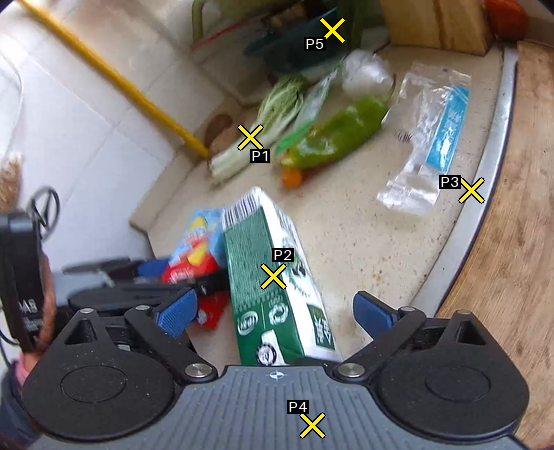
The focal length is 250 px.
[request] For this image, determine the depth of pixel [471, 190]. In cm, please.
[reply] 13.5 cm.
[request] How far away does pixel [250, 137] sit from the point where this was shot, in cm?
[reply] 31.2 cm.
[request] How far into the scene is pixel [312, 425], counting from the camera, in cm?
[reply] 3.9 cm.
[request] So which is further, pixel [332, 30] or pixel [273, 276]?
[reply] Pixel [332, 30].
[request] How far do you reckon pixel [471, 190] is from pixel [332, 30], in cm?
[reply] 32.4 cm.
